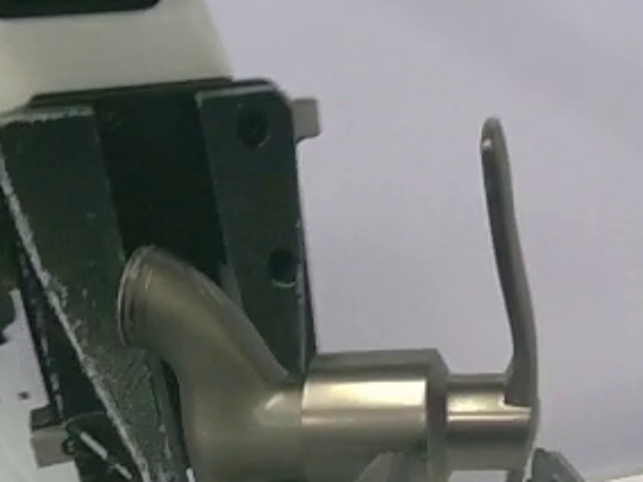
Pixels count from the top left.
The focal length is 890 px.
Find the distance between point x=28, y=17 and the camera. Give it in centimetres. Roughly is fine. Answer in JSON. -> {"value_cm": 22}
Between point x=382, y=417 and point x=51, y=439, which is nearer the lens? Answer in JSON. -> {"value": "point x=382, y=417"}
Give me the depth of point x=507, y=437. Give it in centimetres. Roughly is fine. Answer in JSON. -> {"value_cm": 16}
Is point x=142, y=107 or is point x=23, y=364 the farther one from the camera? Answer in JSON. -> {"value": "point x=23, y=364"}
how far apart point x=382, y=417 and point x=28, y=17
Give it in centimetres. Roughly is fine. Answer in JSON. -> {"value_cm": 12}
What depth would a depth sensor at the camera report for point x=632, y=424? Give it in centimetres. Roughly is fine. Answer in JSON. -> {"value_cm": 84}
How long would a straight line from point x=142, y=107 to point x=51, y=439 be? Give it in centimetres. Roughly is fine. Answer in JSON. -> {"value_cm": 9}
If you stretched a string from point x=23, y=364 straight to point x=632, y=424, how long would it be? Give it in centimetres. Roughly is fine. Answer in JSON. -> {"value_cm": 57}
